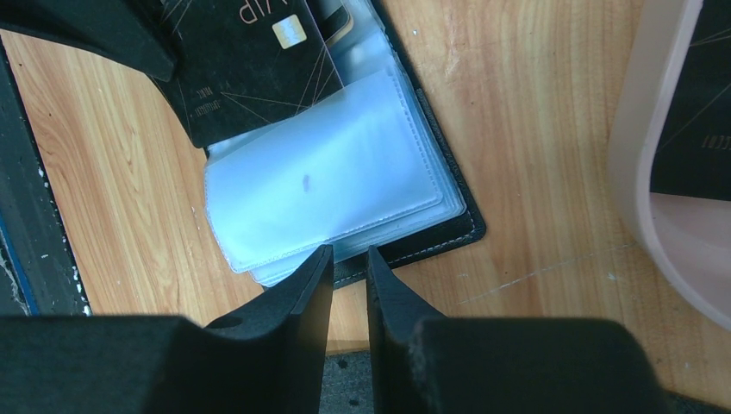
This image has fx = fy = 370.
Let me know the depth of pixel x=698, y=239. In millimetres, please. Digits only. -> 110
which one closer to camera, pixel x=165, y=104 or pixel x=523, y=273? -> pixel x=523, y=273
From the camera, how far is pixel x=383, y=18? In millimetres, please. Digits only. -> 132
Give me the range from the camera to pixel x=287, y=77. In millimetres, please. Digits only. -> 137
